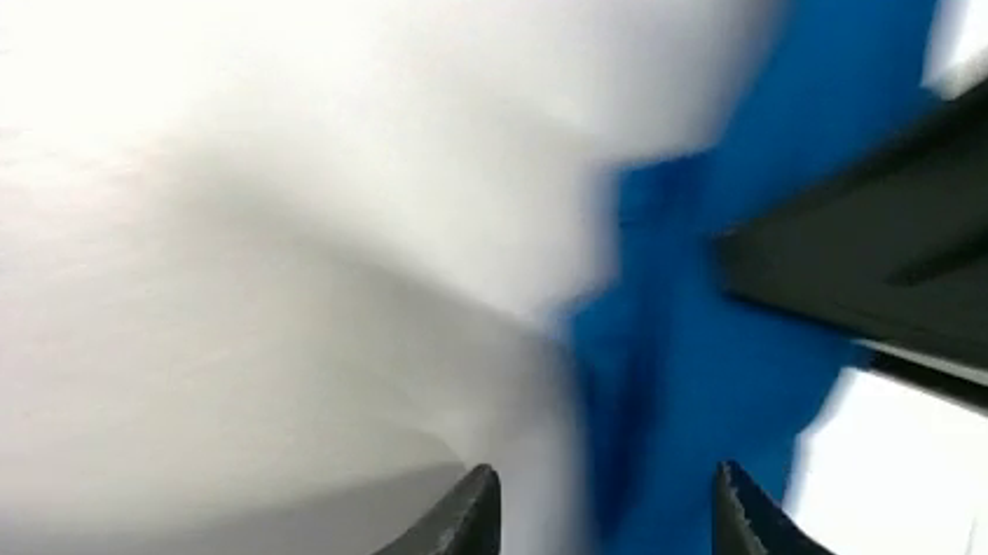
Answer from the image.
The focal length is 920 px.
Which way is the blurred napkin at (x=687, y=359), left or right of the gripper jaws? right
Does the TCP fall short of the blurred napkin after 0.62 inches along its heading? yep
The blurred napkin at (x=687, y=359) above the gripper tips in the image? yep
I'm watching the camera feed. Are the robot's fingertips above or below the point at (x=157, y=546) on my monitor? above
